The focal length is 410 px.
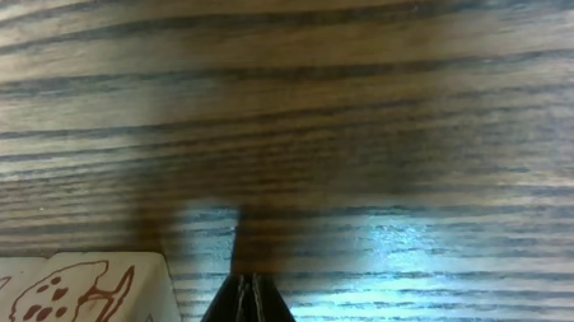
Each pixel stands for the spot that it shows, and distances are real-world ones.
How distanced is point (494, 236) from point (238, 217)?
5.1 centimetres

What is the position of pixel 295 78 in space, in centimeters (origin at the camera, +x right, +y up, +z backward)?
(0.1, 1.5, -7.5)

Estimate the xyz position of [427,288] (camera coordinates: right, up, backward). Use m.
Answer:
(0.030, -0.027, -0.093)

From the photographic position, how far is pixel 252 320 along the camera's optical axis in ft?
0.27

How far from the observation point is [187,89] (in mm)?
77

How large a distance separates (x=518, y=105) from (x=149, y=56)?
0.216 ft

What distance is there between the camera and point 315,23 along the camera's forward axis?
0.231 ft

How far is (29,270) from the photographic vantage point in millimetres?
92

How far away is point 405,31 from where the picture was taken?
7.0cm

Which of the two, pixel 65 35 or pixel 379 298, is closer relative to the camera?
pixel 65 35

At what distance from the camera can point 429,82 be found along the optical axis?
7.3cm

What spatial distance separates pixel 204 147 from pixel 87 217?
0.114 feet

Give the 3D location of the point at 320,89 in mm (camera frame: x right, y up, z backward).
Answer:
(6, 13, -75)

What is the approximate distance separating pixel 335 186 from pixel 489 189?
0.03 metres

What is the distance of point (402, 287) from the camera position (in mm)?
93

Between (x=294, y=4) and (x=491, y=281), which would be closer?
(x=294, y=4)

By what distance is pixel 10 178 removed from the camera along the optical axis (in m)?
0.09

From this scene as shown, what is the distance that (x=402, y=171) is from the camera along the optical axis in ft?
0.27

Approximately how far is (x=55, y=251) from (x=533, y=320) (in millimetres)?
110
